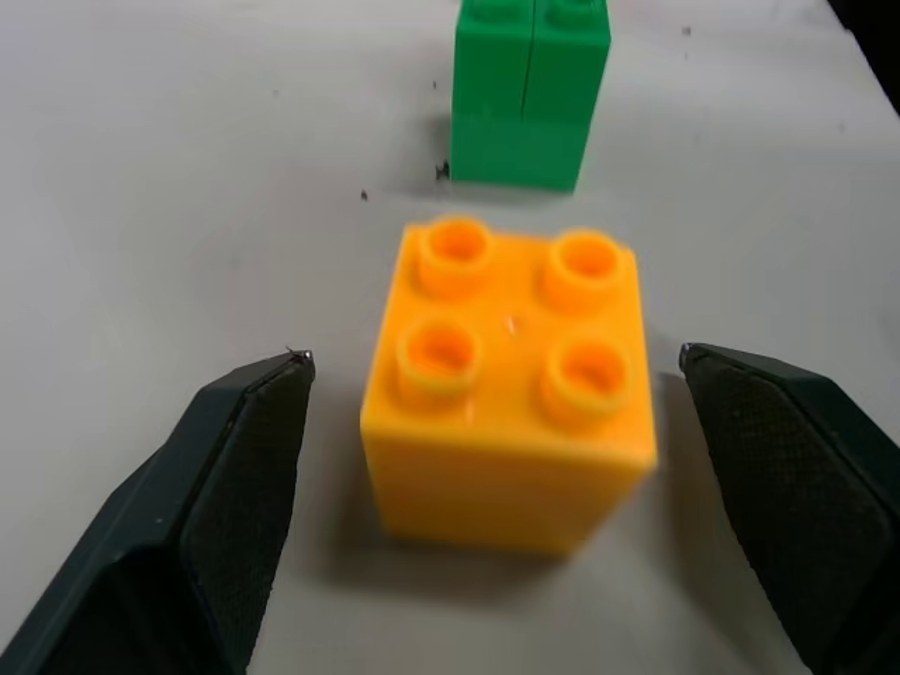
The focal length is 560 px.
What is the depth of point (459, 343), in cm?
6.7
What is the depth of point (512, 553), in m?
0.089
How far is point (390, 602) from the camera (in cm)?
8.5
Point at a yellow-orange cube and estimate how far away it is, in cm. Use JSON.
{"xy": [508, 415], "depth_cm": 6.4}
